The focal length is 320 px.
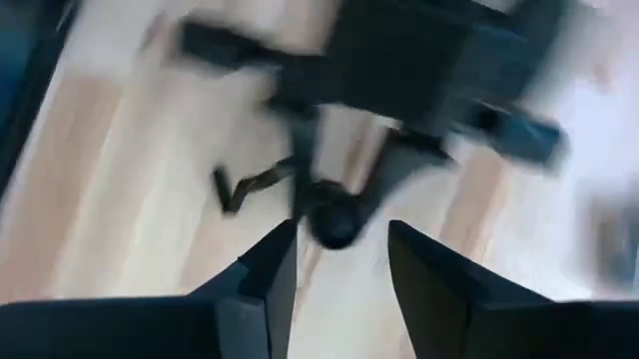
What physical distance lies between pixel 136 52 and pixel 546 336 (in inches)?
12.40

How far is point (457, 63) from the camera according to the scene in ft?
0.322

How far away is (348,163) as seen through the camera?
263 millimetres

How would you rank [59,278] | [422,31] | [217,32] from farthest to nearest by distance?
[59,278] → [217,32] → [422,31]

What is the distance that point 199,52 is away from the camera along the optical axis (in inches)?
5.87

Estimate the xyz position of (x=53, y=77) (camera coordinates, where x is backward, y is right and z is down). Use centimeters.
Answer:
(-26.1, -21.8, -8.5)

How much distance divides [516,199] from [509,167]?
0.028 m

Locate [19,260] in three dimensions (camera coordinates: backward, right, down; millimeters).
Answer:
(-254, -239, 64)

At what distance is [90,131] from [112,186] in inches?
1.96

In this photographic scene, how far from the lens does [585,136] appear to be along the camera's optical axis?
27.2cm

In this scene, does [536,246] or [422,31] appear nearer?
[422,31]

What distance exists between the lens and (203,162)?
262 millimetres

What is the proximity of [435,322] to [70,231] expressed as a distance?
0.962 feet

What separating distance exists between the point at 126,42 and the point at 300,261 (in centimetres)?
23.3

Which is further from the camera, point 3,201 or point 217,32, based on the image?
point 3,201

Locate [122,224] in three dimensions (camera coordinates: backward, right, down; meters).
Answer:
(-0.258, -0.158, 0.036)

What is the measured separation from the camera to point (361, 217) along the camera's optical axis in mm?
156

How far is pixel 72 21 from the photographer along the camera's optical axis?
262 millimetres

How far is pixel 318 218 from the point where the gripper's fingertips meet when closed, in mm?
44

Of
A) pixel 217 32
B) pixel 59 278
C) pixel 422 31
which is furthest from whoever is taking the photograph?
pixel 59 278

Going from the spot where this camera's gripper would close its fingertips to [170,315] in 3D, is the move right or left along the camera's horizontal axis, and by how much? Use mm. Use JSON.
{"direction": "left", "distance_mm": 26}

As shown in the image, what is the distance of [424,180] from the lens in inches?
10.46

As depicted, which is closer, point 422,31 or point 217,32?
point 422,31

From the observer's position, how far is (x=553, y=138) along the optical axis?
0.151 metres

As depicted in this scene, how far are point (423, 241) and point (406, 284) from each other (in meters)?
0.012

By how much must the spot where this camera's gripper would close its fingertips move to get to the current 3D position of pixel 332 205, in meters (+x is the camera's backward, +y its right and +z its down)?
(-0.044, -0.003, -0.006)

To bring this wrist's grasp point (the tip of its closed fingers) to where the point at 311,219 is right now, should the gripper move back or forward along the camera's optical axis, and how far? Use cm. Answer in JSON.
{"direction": "forward", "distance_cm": 4.6}
